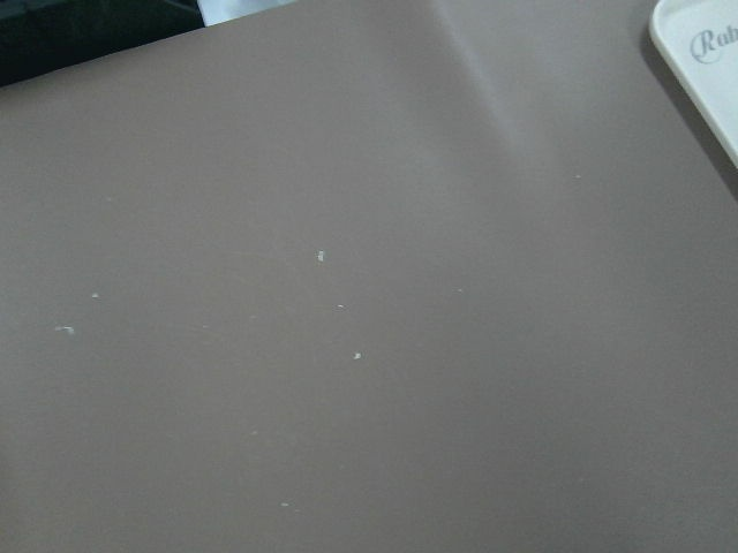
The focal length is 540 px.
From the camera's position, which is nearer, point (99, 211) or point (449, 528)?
point (449, 528)

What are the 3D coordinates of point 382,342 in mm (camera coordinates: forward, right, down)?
(360, 9, 43)

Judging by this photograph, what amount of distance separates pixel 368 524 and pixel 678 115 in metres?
0.380

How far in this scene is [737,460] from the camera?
0.347m

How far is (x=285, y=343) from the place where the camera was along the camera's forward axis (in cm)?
35.8

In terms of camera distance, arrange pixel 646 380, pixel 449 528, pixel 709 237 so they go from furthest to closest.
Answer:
pixel 709 237
pixel 646 380
pixel 449 528

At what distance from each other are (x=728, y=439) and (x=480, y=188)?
0.772ft

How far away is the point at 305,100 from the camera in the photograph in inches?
16.14

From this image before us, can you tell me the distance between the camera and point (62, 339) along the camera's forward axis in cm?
35.4

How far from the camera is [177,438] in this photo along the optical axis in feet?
1.113

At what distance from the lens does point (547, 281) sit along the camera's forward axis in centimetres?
37.6

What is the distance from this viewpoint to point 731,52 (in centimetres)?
43.6

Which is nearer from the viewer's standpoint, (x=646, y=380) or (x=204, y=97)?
(x=646, y=380)

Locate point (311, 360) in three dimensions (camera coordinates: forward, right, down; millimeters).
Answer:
(356, -38, 53)

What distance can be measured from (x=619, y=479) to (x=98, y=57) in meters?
0.484

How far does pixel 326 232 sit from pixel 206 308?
0.097 metres

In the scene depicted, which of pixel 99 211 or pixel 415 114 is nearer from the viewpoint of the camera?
pixel 99 211

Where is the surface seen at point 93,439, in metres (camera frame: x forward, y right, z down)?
(0.338, -0.174, 0.101)

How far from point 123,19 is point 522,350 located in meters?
0.380

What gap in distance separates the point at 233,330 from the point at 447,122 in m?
0.221

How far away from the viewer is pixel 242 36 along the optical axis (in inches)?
16.68

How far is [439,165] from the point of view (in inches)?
15.68

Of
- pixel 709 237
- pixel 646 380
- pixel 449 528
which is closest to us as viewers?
pixel 449 528
